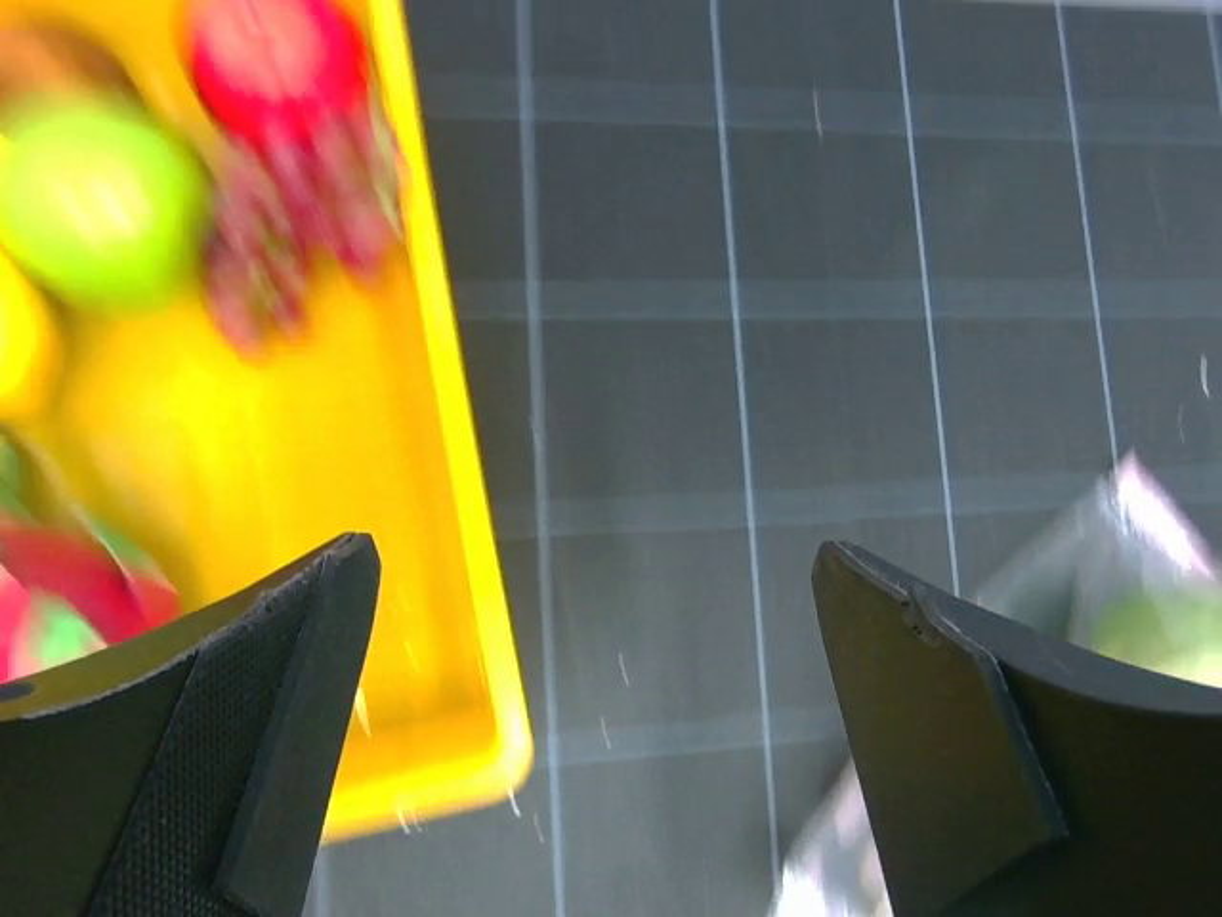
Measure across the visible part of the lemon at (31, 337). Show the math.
Physical size ≈ 5.5 cm
Edges: (31, 285), (31, 419)
Size in pixels = 419 - 285 = 134 px
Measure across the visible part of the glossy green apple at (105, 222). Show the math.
Physical size ≈ 8.2 cm
Edges: (105, 100), (105, 310)
Size in pixels = 310 - 100 = 210 px
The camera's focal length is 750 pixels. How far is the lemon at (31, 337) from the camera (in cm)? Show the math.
Depth = focal length * physical size / size in pixels = 750 * 5.5 / 134 = 30.8 cm
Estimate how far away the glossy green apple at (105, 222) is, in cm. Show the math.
Depth = focal length * physical size / size in pixels = 750 * 8.2 / 210 = 29.3 cm
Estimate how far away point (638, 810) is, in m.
0.35
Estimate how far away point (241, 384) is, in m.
0.34
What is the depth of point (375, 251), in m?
0.31
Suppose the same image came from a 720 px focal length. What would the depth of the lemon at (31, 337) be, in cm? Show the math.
Depth = focal length * physical size / size in pixels = 720 * 5.5 / 134 = 29.6 cm
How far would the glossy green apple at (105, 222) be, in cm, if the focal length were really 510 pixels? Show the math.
Depth = focal length * physical size / size in pixels = 510 * 8.2 / 210 = 19.9 cm
